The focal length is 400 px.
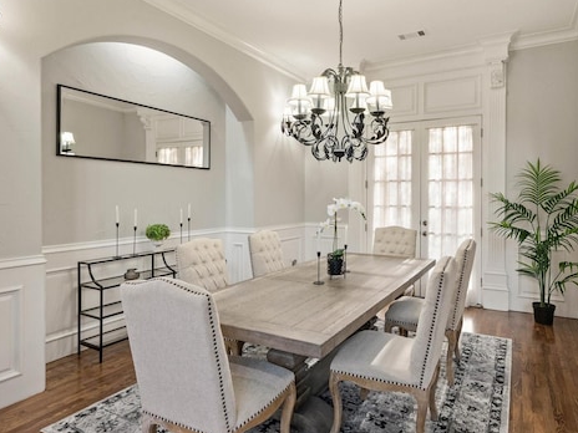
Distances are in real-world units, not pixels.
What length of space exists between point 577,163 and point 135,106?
4.71m

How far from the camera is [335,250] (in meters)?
3.07

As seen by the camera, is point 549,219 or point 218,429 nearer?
point 218,429

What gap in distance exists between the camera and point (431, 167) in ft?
16.4

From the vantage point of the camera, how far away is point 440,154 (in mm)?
4960

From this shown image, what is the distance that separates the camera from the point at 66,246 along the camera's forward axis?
135 inches

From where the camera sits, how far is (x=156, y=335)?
65.4 inches

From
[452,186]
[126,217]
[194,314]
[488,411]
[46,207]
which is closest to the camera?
[194,314]

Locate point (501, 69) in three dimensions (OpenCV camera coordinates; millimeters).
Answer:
(2461, -1709, 4495)

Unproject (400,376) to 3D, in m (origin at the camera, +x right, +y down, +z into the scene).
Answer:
(0.57, 0.81, 2.01)

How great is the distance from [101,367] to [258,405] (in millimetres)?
1984

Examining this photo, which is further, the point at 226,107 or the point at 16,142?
the point at 226,107

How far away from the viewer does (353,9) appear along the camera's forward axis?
3798mm

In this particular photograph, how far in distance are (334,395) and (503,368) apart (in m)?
1.66

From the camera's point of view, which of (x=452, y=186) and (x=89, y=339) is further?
(x=452, y=186)

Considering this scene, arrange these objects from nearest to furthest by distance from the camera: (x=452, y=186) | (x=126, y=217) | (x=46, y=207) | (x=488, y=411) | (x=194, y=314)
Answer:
1. (x=194, y=314)
2. (x=488, y=411)
3. (x=46, y=207)
4. (x=126, y=217)
5. (x=452, y=186)

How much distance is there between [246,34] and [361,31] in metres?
1.28

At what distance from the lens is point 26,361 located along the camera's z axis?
2.75 meters

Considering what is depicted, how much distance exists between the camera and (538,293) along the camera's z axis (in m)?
4.43

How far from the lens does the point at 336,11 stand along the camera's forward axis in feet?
12.6

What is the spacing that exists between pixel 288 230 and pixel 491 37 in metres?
3.43

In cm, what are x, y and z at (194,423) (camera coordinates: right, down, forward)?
(-39, 87, 171)

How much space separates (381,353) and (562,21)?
4066 mm
